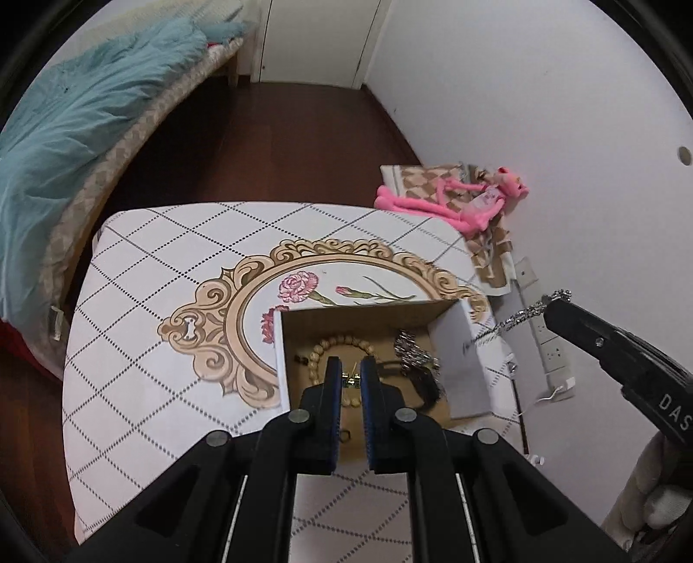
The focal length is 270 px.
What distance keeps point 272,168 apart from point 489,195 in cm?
87.9

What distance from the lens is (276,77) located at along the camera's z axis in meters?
1.58

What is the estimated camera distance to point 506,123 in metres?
0.65

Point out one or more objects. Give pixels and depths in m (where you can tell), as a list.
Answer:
- silver chain (525, 313)
- box (460, 359): 0.249 m

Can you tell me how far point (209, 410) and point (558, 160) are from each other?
3.000 ft

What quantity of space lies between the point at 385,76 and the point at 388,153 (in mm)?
786

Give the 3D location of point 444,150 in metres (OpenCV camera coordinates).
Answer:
(0.424, -0.646, 1.011)

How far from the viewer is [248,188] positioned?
37.73 inches

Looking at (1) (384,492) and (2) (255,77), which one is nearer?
(1) (384,492)

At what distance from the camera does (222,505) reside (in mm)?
47

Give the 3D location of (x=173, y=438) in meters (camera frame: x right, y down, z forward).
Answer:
(-0.166, 0.136, 0.183)

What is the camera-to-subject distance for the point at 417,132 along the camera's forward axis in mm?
1198

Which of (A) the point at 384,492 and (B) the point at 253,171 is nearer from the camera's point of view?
(A) the point at 384,492

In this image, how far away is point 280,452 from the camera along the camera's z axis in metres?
0.06

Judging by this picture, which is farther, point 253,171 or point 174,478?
point 253,171

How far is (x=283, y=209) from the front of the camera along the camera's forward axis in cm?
34.2

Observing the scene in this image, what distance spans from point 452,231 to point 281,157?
0.99 meters

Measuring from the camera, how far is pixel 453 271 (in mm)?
365
